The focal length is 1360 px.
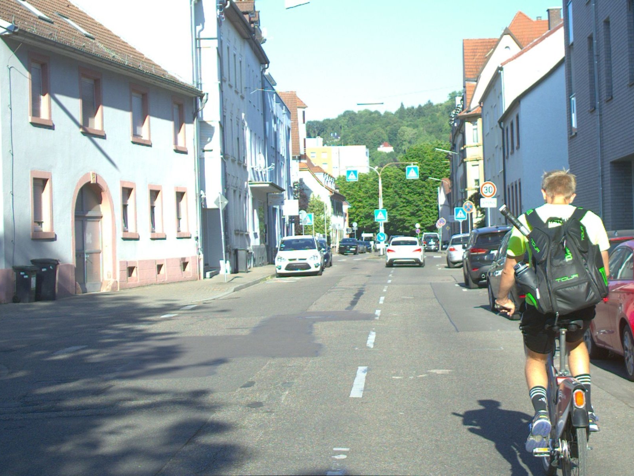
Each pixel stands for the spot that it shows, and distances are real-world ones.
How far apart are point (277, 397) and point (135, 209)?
2964 centimetres

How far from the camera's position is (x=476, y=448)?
971 cm

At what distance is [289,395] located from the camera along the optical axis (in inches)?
506

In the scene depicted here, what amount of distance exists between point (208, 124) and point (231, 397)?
3635 cm

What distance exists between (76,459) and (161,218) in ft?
113

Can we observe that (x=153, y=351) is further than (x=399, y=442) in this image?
Yes

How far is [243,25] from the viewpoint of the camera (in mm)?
60901

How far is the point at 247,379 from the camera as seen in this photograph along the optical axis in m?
14.5

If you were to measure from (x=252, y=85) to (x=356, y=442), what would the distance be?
54672mm

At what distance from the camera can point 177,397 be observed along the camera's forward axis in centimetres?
1305

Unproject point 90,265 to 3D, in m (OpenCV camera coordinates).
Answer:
(-6.31, 0.75, 37.86)

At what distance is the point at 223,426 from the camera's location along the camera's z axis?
36.2 ft

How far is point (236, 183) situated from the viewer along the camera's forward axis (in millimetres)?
52609

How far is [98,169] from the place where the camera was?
3877cm

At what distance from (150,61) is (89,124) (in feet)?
25.6

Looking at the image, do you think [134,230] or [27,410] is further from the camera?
[134,230]

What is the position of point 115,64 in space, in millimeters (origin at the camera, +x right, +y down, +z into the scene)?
(-5866, -5033, 39538)

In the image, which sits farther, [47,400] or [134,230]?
[134,230]

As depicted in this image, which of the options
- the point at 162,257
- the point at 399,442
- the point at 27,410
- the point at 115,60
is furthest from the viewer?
the point at 162,257

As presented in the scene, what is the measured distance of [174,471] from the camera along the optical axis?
884 centimetres

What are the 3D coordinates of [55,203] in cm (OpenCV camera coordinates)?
(-697, -90, 3609)

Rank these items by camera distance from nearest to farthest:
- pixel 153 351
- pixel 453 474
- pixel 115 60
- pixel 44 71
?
1. pixel 453 474
2. pixel 153 351
3. pixel 44 71
4. pixel 115 60

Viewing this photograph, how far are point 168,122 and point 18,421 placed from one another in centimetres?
3318
